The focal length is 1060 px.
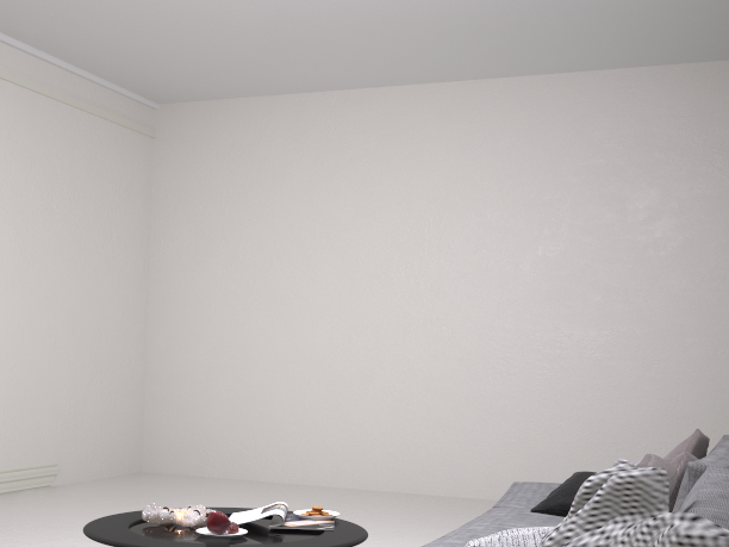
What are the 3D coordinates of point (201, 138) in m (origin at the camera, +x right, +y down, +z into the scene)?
(-1.40, -1.15, 9.09)

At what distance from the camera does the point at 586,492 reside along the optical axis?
6.37ft

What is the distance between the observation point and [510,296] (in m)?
8.06

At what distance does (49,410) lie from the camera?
25.6ft

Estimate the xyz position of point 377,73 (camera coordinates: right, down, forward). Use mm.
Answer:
(89, -1517, 8165)

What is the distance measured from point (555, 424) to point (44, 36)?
15.1 feet

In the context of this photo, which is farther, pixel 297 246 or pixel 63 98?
pixel 297 246

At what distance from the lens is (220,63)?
26.2 feet

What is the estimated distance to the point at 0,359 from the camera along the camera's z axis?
23.9 ft

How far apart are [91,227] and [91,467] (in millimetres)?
1927

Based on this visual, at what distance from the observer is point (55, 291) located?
7893mm

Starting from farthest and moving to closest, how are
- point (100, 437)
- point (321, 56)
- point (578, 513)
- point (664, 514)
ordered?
point (100, 437) → point (321, 56) → point (578, 513) → point (664, 514)

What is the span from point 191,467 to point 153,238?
2015 millimetres

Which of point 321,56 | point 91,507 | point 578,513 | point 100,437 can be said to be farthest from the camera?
point 100,437

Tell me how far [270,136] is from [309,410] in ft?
7.55

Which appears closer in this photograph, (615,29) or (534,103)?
(615,29)

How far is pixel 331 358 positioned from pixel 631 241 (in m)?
2.48

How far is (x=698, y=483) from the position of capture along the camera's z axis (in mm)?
2755

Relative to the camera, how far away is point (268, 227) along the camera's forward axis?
8799 millimetres

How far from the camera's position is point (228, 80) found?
8.44 meters

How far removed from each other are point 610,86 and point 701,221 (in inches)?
47.0

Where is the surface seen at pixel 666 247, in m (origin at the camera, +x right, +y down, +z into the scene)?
(2.15, -0.18, 7.70)

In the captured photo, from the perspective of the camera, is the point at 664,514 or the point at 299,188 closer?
the point at 664,514
